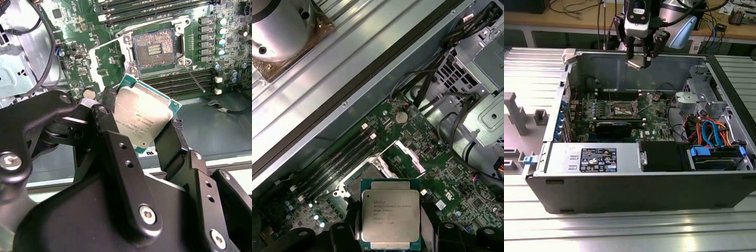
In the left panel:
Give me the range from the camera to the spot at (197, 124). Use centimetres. Approx. 29.6 cm
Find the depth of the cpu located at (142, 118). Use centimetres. Approx. 14.8 cm
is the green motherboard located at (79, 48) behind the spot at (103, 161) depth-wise Yes
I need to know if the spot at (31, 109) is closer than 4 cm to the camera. No
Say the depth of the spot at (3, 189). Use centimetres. Approx. 5.8 cm
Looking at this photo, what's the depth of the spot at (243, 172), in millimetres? Approx. 227 mm
